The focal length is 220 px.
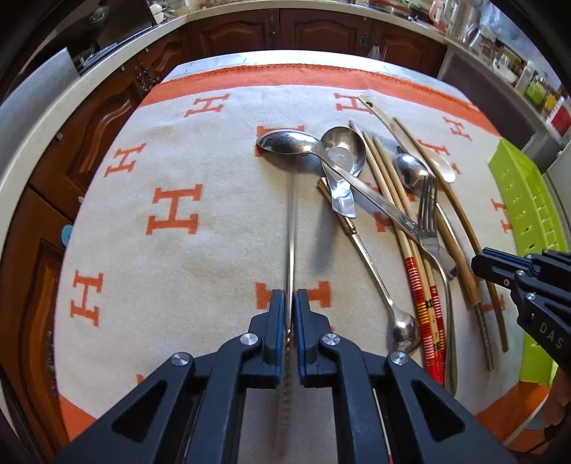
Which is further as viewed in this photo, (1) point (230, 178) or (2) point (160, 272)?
(1) point (230, 178)

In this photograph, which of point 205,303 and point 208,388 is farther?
point 205,303

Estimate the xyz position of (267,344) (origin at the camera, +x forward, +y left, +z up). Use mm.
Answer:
(80, 7, -40)

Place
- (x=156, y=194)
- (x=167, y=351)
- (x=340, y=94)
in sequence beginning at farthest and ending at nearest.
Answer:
(x=340, y=94) → (x=156, y=194) → (x=167, y=351)

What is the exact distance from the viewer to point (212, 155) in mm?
177

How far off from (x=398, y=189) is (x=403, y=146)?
0.171 ft

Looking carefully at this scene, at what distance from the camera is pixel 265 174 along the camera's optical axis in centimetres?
16.7

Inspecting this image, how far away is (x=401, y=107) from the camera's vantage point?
0.722ft

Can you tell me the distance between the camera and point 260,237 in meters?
0.14

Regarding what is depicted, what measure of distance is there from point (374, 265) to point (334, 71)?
0.30 meters

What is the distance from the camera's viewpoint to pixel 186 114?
0.21 meters

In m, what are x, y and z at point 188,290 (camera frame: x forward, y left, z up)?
(0.130, 0.062, -0.031)

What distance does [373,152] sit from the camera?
6.99 inches

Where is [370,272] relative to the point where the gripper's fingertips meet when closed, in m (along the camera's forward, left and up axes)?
(0.005, -0.057, 0.015)

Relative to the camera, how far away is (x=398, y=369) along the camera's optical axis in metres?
0.06

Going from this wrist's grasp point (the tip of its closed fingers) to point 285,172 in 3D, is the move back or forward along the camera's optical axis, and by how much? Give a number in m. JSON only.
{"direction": "forward", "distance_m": 0.037}

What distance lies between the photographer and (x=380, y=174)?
0.540ft

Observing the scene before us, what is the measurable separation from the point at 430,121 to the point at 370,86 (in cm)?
9.6

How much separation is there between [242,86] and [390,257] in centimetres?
26.6

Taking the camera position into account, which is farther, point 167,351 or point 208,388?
point 167,351

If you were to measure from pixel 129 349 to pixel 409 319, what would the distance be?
19.0cm

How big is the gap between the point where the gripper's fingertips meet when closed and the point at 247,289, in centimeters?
2.3

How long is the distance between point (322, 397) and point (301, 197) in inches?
5.33

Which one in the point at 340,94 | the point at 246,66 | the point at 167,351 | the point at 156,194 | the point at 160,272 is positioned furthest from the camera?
the point at 246,66

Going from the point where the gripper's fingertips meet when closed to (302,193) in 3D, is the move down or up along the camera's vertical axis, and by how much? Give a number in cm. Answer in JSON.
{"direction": "up", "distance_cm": 7.1}

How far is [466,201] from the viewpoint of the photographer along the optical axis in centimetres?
16.1

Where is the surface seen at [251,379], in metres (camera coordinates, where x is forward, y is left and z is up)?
(0.068, 0.012, -0.050)
